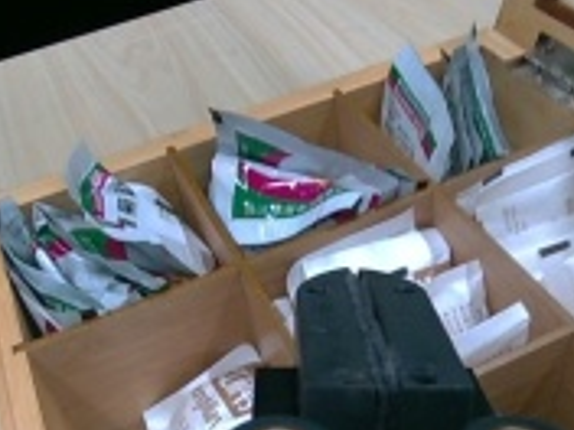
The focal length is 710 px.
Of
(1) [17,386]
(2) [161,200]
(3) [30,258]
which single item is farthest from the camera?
(2) [161,200]

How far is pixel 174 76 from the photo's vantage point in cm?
45.9

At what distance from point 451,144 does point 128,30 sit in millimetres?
334

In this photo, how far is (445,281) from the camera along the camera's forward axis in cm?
21.7

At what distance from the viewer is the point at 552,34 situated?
28.5 centimetres

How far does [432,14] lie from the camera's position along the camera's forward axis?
48.7 cm

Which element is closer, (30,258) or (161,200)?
(30,258)

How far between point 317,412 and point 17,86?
0.446m

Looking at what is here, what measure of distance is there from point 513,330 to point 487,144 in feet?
0.273

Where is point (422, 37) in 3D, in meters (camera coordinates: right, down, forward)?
(0.086, -0.112, 0.463)

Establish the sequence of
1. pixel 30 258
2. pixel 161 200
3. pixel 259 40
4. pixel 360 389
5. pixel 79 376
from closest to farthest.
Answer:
pixel 360 389 < pixel 79 376 < pixel 30 258 < pixel 161 200 < pixel 259 40

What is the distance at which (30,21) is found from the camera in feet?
3.065

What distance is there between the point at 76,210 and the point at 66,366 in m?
0.070

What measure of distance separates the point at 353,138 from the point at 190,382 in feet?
0.377

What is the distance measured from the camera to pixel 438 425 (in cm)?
7.7

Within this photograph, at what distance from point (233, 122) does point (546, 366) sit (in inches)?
5.31

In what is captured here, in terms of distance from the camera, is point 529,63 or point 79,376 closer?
point 79,376

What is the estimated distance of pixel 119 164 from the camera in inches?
10.44

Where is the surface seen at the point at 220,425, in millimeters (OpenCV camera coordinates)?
(-19, 58, 192)

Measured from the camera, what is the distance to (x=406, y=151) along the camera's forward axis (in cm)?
26.7

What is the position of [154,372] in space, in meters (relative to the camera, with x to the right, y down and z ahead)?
(-0.043, 0.052, 0.228)

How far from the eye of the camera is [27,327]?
22.2cm

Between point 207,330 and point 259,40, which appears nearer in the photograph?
point 207,330
